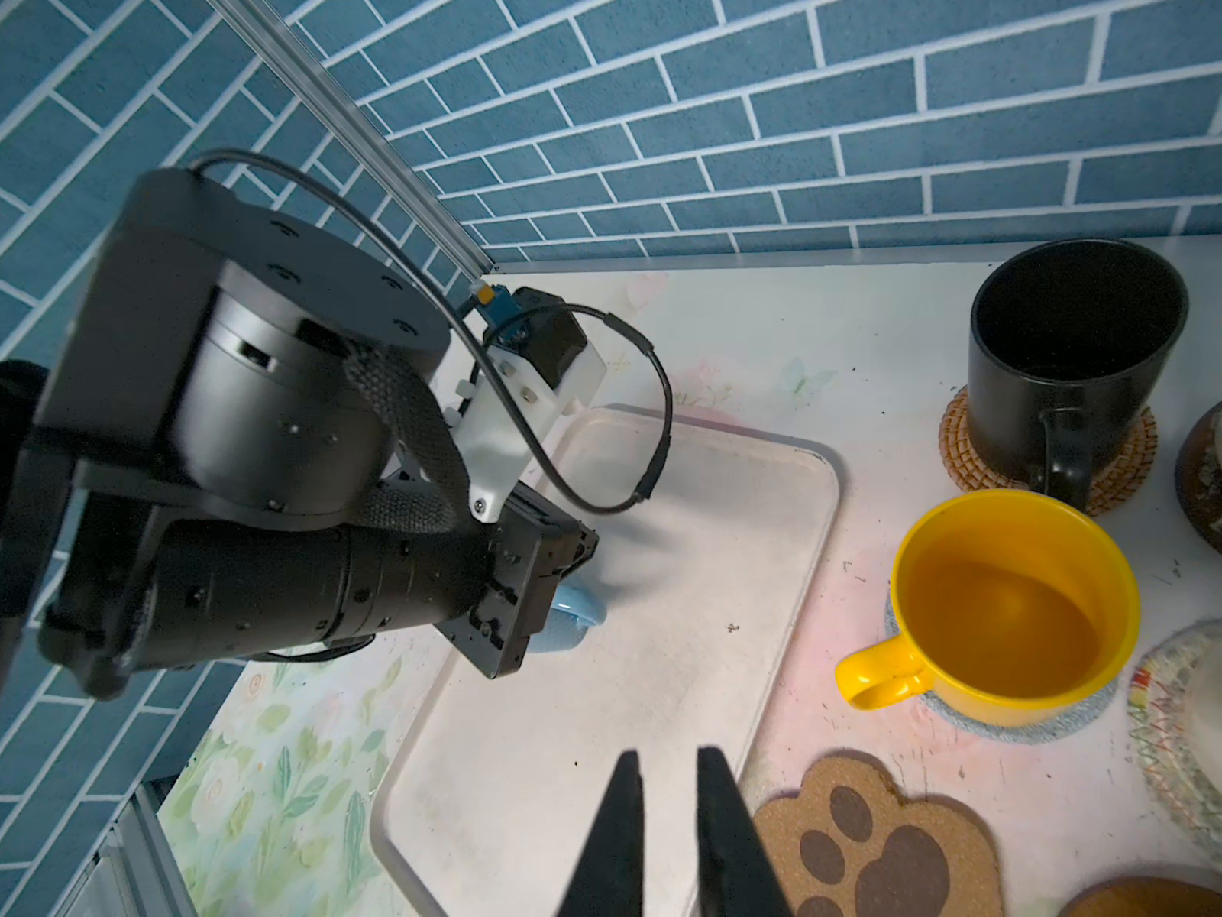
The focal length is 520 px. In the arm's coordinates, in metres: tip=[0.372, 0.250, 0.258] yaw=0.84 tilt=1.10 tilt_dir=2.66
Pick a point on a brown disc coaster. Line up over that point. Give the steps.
Brown disc coaster: pixel (1116, 482)
Going straight down, the gripper lands at: (856, 813)
Error right in the picture ≈ 0.171 m
Error up in the picture ≈ 0.144 m
Picture right, in the arm's axes = (cos(yaw), sin(yaw)) = (cos(0.84), sin(0.84)) = (0.667, 0.745)
Picture up, in the arm's axes = (-sin(yaw), cos(yaw)) = (-0.745, 0.667)
Move = error right * picture right + error up * picture up = 0.171 * (0.667, 0.745) + 0.144 * (-0.745, 0.667) = (0.007, 0.223) m
Target = tip + move = (0.372, 0.250) + (0.007, 0.223) = (0.379, 0.473) m
Distance to move = sqrt(0.007^2 + 0.223^2) = 0.223 m
Lined up already (within 0.02 m)? 0.223 >= 0.02, so no
